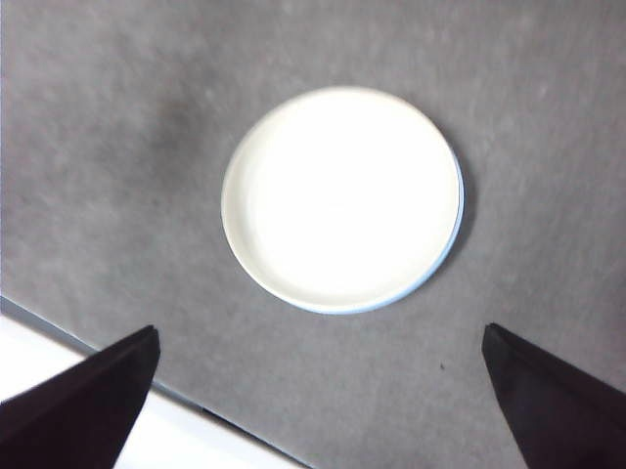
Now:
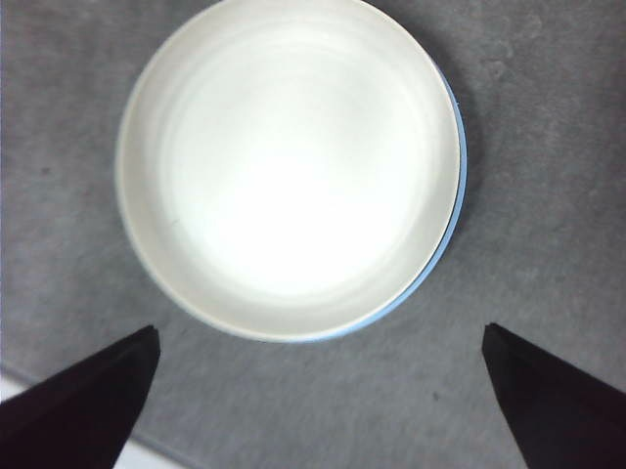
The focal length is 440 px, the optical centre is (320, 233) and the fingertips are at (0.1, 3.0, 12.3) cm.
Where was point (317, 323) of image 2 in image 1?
[347, 301]
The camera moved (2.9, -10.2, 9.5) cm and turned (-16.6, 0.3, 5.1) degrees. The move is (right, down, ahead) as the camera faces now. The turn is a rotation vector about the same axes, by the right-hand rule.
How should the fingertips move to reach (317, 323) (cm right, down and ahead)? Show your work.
Match in image 1: (347, 301)
Lens distortion: small
Corrected for the turn = (347, 301) rotated by (16.6, -0.3, -5.1) degrees = (345, 170)
Disparity in y = 170 − 323 = -153 px
Pixels from centre = 170 − 233 = -63 px
Depth = (focal length × move down − pixels from centre × move ahead) ÷ disparity = (440 × (-10.2) − (-63) × 9.5) ÷ (-153) = (-4488 − (-598.5)) ÷ (-153) = -3889.5 ÷ (-153) = 25.4 cm
Right of the camera = (x − centre x) × depth ÷ focal length = (317 − 320) × 25.4 ÷ 440 = -0.2 cm
Down from the camera = (y − centre y) × depth ÷ focal length = (323 − 233) × 25.4 ÷ 440 = 5.2 cm
Offset = (right, down, depth) − fingertips = (-0.2, 5.2, 25.4) − (0.1, 3.0, 12.3) = (-0.3, 2.2, 13.1) cm
Would closing now pinch that exact spot? no
